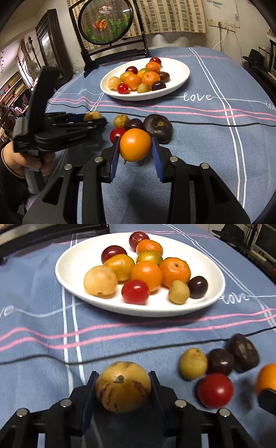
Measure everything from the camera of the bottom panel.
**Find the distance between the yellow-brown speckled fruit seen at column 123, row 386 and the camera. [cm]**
9.4 cm

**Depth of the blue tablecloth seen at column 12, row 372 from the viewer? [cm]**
11.0 cm

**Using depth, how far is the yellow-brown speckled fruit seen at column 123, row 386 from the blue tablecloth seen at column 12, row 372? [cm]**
11.8 cm

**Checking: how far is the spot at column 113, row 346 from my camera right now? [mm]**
141 mm

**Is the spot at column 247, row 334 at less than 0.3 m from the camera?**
Yes

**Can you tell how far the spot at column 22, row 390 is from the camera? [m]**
0.102 m

